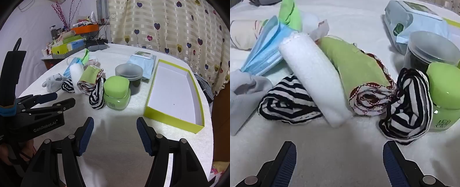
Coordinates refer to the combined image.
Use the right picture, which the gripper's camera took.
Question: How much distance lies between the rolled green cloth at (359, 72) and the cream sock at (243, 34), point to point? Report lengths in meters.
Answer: roughly 0.201 m

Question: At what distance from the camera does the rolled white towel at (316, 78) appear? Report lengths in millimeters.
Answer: roughly 164 mm

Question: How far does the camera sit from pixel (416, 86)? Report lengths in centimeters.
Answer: roughly 15.1 cm

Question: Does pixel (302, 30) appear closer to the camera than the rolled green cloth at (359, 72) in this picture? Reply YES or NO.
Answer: NO

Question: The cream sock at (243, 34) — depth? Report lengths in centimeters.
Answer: roughly 23.6 cm

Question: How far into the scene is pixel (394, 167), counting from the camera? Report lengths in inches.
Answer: roughly 3.8 in

